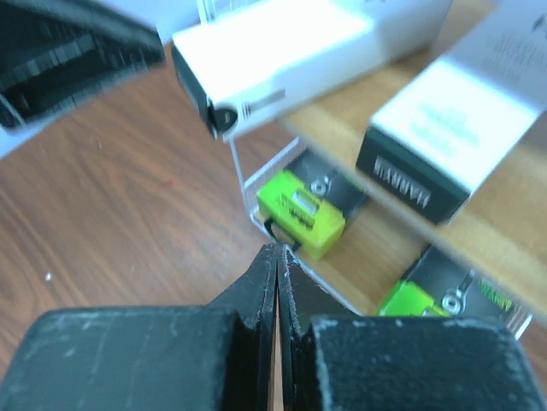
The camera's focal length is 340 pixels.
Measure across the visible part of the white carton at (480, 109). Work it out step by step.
Physical size ≈ 5.9 cm
Edge pixels: (430, 64), (516, 142)
Size in the image = √((516 − 430)² + (142 − 64)²) = 116 px
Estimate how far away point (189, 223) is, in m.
0.451
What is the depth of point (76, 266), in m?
0.430
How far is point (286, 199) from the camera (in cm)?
38.7
